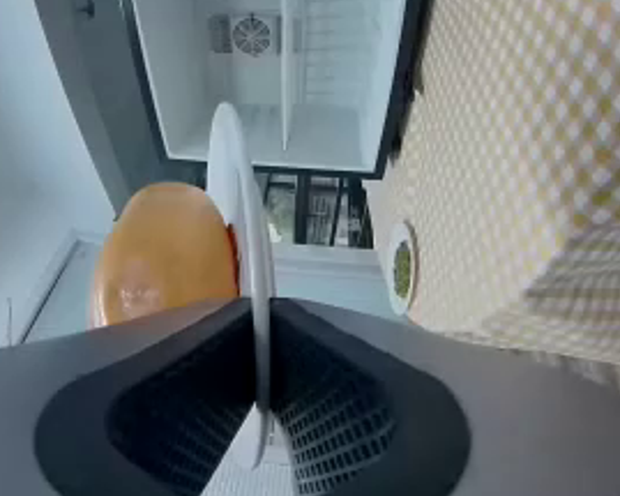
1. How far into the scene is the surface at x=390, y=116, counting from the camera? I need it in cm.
roughly 57.1 cm
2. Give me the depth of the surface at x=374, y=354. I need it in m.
roughly 0.086 m
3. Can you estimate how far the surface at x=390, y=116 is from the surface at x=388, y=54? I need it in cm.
roughly 11.0 cm
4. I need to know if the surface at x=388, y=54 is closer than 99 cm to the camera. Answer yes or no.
yes
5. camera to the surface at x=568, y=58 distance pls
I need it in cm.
roughly 19.8 cm
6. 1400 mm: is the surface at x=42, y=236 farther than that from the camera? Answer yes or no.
yes
